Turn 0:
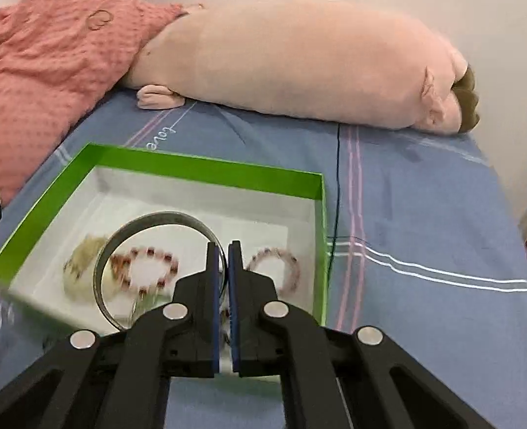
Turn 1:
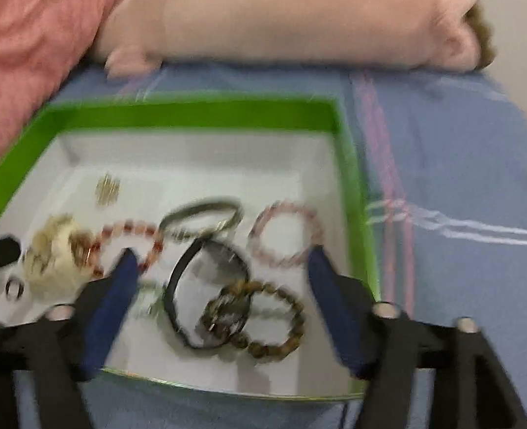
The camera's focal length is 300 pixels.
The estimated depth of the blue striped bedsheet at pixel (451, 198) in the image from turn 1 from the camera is 245 millimeters.
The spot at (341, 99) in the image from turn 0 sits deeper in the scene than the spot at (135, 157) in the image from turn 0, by 142 millimeters.
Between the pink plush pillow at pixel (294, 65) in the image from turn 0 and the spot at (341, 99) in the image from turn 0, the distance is 94 millimeters.
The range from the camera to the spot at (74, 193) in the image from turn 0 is 296 millimeters.
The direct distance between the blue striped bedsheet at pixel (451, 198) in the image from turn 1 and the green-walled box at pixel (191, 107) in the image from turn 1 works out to 248 millimeters.
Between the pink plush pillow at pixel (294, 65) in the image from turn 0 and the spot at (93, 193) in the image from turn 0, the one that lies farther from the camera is the pink plush pillow at pixel (294, 65) in the image from turn 0.
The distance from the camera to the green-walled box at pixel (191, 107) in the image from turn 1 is 230 millimeters.
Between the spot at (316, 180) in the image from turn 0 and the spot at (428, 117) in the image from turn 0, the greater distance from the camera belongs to the spot at (428, 117) in the image from turn 0.
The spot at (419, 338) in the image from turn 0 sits 258 millimeters from the camera.
